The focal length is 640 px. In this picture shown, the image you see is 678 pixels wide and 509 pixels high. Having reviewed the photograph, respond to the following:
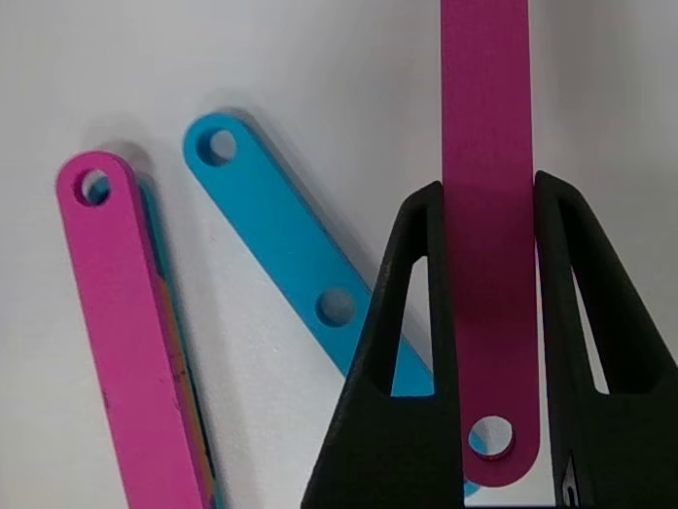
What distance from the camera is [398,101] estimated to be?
162mm

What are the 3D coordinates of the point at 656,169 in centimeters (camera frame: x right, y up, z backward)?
(8.1, 2.1, -15.0)

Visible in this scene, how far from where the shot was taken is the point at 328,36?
0.165 meters

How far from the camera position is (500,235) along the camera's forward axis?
0.403 feet

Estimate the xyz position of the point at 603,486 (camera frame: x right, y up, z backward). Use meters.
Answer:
(0.031, -0.027, -0.071)

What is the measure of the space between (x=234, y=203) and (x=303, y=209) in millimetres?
17

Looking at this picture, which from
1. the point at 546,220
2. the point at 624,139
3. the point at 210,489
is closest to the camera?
the point at 546,220

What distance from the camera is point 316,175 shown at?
0.168 metres

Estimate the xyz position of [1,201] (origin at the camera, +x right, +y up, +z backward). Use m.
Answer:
(-0.089, 0.014, -0.186)

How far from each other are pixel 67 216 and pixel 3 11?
61 millimetres

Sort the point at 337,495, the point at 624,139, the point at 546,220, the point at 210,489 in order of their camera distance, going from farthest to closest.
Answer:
the point at 210,489 > the point at 624,139 > the point at 546,220 > the point at 337,495

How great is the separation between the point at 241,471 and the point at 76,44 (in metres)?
0.122

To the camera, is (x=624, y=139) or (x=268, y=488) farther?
(x=268, y=488)

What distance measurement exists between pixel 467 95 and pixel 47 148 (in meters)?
0.118

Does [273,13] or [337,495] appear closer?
[337,495]

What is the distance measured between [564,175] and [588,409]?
8.9 cm

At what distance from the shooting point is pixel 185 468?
6.65 inches

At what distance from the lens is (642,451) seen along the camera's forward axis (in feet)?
0.240

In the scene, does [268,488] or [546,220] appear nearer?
[546,220]

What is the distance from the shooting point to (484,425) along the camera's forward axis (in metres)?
0.161

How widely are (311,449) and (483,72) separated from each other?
4.23 inches

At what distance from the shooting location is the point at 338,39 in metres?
0.164

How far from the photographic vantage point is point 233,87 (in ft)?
0.560
